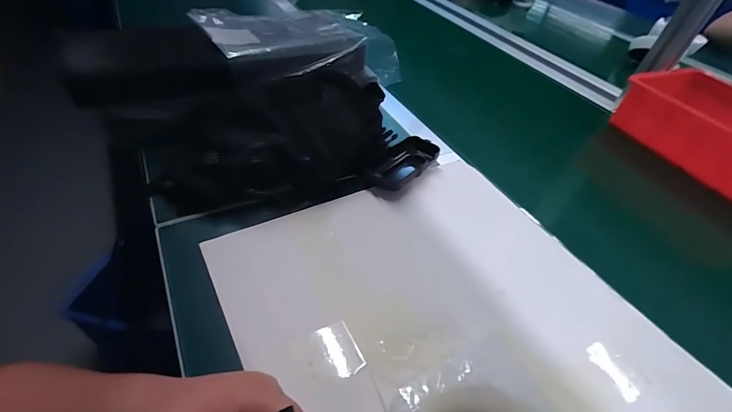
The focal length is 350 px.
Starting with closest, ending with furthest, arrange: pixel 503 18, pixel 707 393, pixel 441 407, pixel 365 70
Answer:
pixel 441 407, pixel 707 393, pixel 365 70, pixel 503 18

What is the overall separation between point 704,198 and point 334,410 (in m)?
0.70

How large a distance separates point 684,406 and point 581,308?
0.318 feet

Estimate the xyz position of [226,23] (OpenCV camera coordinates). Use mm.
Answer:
(-190, -248, 473)

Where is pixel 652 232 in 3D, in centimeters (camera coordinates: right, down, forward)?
(54.8, 5.2, 66.6)

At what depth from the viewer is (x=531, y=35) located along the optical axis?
1.34 m

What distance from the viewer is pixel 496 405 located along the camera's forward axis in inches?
10.12

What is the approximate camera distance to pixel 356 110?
43.8cm

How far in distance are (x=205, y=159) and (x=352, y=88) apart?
21.1cm

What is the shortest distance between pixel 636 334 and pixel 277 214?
1.215ft

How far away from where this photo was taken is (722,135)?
1.596 ft

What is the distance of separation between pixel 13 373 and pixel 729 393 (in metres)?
0.58

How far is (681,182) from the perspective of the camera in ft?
2.02

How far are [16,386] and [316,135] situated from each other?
0.33 metres

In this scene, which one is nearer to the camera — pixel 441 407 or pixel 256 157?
pixel 441 407

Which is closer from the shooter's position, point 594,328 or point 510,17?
point 594,328

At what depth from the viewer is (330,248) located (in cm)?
36.7

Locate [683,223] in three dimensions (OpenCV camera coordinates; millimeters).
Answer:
(564, 31, 618)

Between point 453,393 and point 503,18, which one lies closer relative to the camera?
point 453,393

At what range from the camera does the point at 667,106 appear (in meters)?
0.54

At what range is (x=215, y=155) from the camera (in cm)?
37.3

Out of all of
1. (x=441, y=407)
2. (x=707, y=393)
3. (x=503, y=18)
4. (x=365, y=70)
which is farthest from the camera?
(x=503, y=18)

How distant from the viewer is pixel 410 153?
470mm
